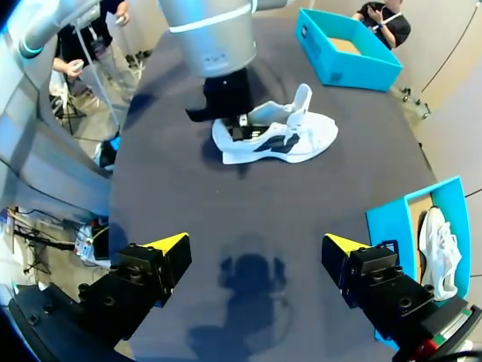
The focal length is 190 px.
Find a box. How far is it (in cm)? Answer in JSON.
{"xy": [347, 56], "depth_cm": 41.6}
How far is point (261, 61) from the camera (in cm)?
57.0
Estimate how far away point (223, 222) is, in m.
0.37
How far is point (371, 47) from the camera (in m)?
0.55
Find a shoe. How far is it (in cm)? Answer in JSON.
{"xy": [292, 135], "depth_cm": 37.1}
